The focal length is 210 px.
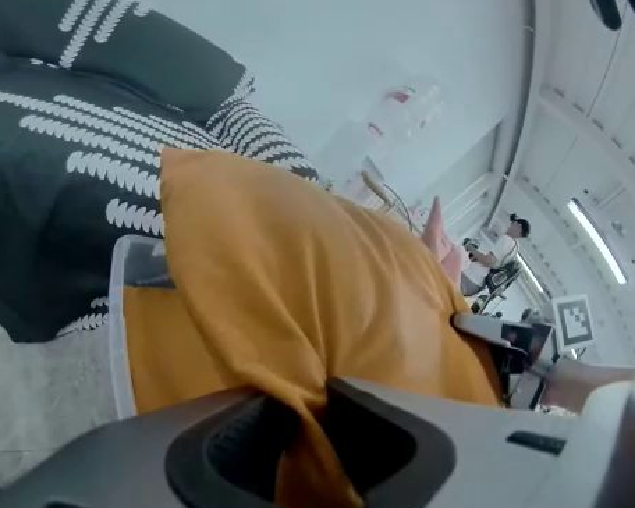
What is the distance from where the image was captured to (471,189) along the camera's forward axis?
3177 mm

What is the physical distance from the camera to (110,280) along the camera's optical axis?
9.27 inches

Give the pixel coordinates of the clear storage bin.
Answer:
[120,331]

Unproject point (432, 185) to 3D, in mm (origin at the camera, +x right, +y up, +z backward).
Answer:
(1463, 890, -2477)

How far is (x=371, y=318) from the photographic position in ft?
0.426

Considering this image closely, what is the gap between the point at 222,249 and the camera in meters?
0.101

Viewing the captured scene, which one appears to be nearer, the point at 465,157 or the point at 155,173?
the point at 155,173

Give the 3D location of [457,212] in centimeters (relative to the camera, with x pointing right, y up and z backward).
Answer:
(257.8, 81.1, -349.8)

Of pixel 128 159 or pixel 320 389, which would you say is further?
pixel 128 159

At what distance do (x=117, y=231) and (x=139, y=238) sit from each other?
0.041 meters

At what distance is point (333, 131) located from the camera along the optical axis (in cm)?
112.7

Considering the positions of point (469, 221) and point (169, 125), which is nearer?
point (169, 125)

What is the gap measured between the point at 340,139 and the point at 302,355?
1235mm

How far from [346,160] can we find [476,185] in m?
3.418

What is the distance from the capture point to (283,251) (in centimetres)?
11.7

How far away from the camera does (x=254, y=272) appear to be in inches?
3.99

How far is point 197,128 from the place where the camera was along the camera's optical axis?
0.571m

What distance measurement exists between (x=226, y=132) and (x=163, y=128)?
263mm
